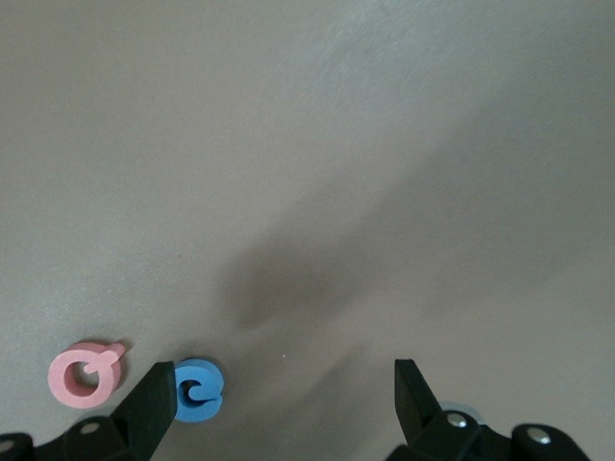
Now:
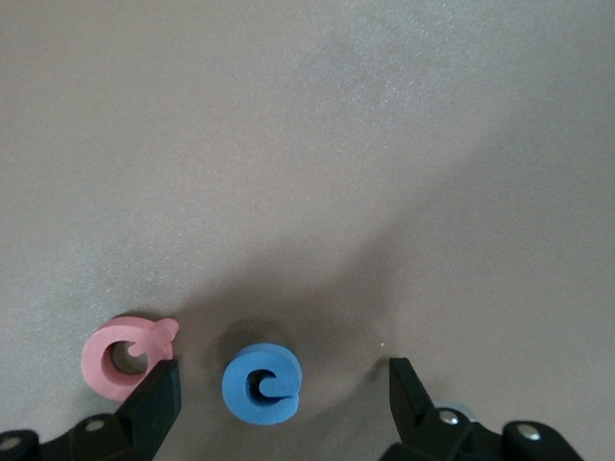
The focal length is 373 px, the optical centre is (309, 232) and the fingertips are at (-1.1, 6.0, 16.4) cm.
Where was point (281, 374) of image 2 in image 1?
[205, 383]
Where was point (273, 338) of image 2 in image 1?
[201, 354]
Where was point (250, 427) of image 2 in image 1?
[185, 425]
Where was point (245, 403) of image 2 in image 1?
[179, 406]
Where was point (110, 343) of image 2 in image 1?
[70, 363]
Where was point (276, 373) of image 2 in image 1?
[201, 381]
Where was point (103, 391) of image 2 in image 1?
[66, 401]
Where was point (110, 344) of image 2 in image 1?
[70, 364]
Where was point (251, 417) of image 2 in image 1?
[183, 416]
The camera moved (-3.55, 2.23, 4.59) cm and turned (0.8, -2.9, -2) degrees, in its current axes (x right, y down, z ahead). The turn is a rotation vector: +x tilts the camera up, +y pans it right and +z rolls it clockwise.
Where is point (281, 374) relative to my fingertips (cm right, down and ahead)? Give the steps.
Match in image 1: (205, 383)
Lens distortion: small
Corrected for the turn = (205, 383) rotated by (-0.8, 2.9, 2) degrees = (219, 384)
Disparity in x = 219 - 281 = -62 px
Pixels from centre = 219 - 309 = -90 px
Depth = (focal length * move right - pixels from centre * move ahead) / disparity = (373 * (-3.55) - (-90) * 4.59) / (-62) = (-1324.15 - (-413.1)) / (-62) = -911.05 / (-62) = 14.7 cm
Right of the camera = (x - centre x) * depth / focal length = (281 - 309) * 14.7 / 373 = -1.1 cm
Down from the camera = (y - centre y) * depth / focal length = (374 - 232) * 14.7 / 373 = 5.6 cm
Offset = (right, down, depth) - fingertips = (-1.1, 5.6, 14.7) - (-1.1, 6.0, 16.4) = (0.0, -0.4, -1.7) cm
If I closed now, would that point be between the fingertips? yes
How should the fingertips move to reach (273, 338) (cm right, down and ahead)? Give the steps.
Match in image 1: (201, 354)
Lens distortion: small
Corrected for the turn = (201, 354) rotated by (-0.8, 2.9, 2) degrees = (217, 355)
Disparity in x = 217 - 273 = -56 px
Pixels from centre = 217 - 309 = -92 px
Depth = (focal length * move right - pixels from centre * move ahead) / disparity = (373 * (-3.55) - (-92) * 4.59) / (-56) = (-1324.15 - (-422.28)) / (-56) = -901.87 / (-56) = 16.1 cm
Right of the camera = (x - centre x) * depth / focal length = (273 - 309) * 16.1 / 373 = -1.6 cm
Down from the camera = (y - centre y) * depth / focal length = (338 - 232) * 16.1 / 373 = 4.6 cm
Offset = (right, down, depth) - fingertips = (-1.6, 4.6, 16.1) - (-1.1, 6.0, 16.4) = (-0.5, -1.4, -0.3) cm
If I closed now, would that point be between the fingertips? maybe
